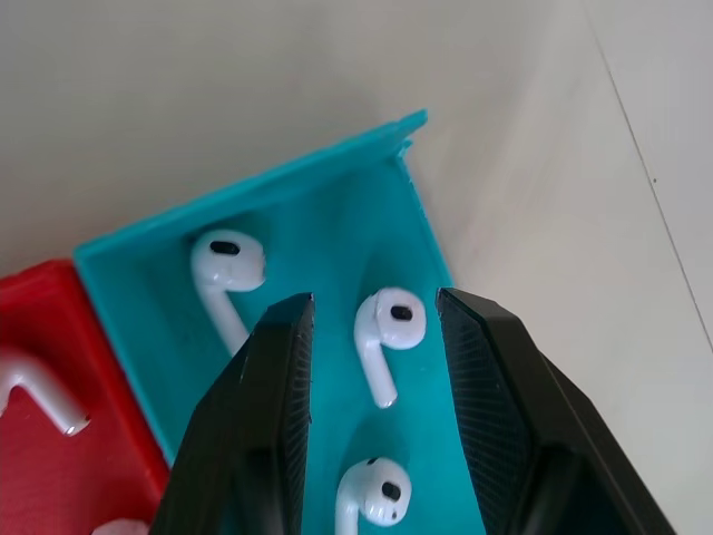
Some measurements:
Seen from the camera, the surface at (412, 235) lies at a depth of 146 mm.
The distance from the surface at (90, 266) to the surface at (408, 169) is 97 mm.
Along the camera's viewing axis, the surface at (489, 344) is 70 mm out.
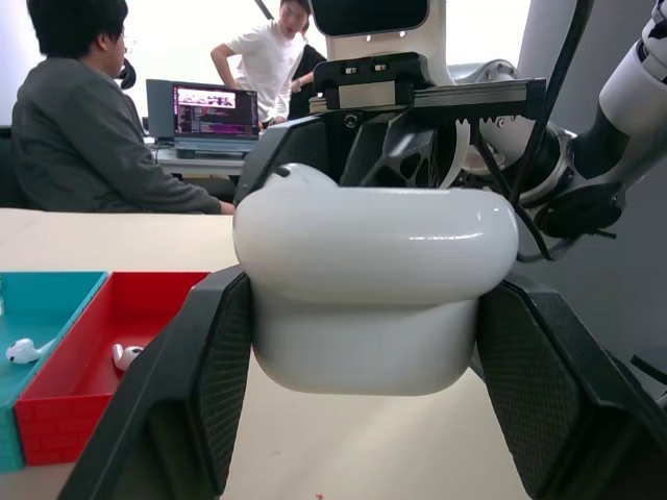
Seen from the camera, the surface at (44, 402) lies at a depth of 207 mm.
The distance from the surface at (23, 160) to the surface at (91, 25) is 386 mm.
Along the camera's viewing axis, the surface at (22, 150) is 959 mm out.
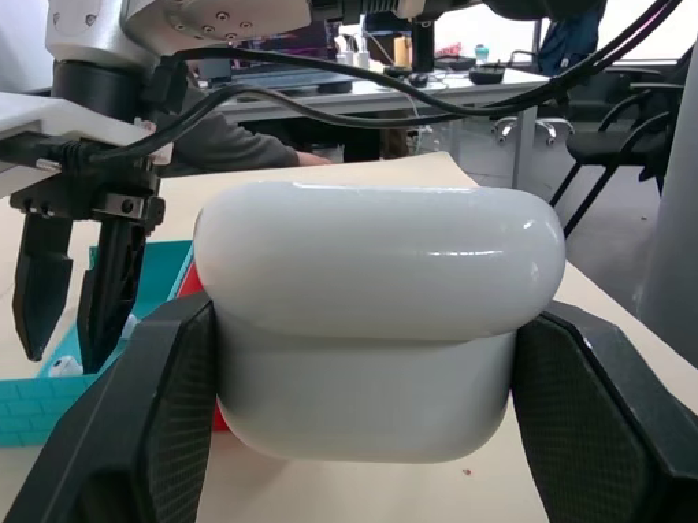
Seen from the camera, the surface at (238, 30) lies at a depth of 250 mm.
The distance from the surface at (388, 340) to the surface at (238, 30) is 213 mm.
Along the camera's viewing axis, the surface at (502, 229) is 77 mm out.
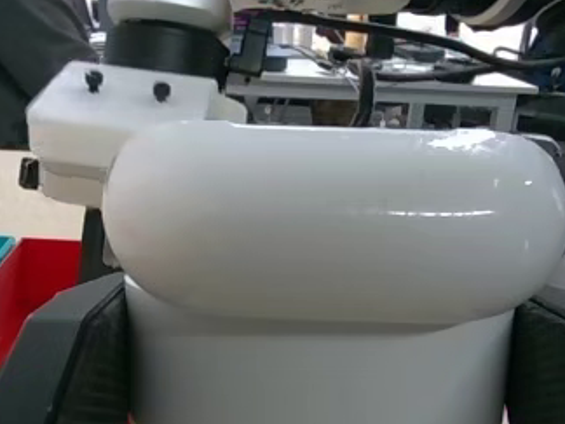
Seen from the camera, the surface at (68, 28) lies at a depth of 1075 mm.
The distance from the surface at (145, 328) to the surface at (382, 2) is 234 mm.
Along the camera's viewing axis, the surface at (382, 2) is 290 mm out.
